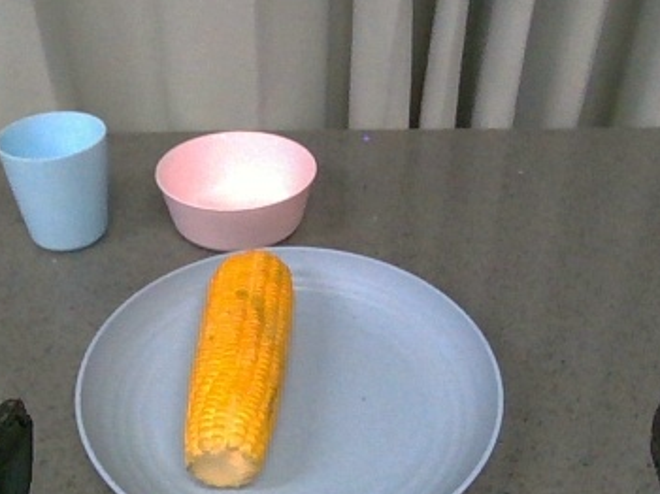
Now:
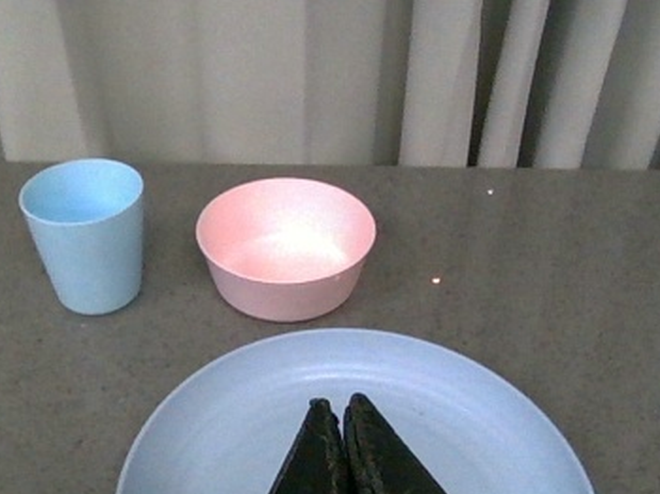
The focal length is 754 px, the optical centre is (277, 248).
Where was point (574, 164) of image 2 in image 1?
[506, 124]
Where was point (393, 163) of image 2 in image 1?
[343, 127]
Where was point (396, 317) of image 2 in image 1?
[337, 247]
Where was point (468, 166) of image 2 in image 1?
[410, 128]
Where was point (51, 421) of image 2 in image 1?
[24, 334]
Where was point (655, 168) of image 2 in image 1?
[583, 125]
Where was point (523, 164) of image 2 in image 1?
[461, 125]
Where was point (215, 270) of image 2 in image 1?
[171, 203]
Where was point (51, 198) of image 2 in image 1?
[24, 143]
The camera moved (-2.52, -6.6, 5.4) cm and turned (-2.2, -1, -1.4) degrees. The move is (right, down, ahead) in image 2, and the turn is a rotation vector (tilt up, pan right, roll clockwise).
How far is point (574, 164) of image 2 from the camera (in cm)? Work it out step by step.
Match in image 1: (506, 124)
Lens distortion: small
With the camera's turn undone = (506, 124) rotated by (2.2, 1, 1.4) degrees = (525, 99)
Parallax in y = 99 - 164 = -65 px
Pixels from centre = 99 - 248 = -149 px
Depth = (focal length * move down - pixels from centre * move ahead) / parallax = (754 * (-6.6) - (-149) * 5.4) / (-65) = (-4976.4 - (-804.6)) / (-65) = -4171.8 / (-65) = 64.2 cm
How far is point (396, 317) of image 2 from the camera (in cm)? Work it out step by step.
Match in image 1: (337, 247)
Lens distortion: small
With the camera's turn undone = (337, 247) rotated by (2.2, 1, 1.4) degrees = (351, 220)
Parallax in y = 220 - 317 = -97 px
Pixels from centre = 220 - 248 = -28 px
Depth = (focal length * move down - pixels from centre * move ahead) / parallax = (754 * (-6.6) - (-28) * 5.4) / (-97) = (-4976.4 - (-151.2)) / (-97) = -4825.2 / (-97) = 49.7 cm
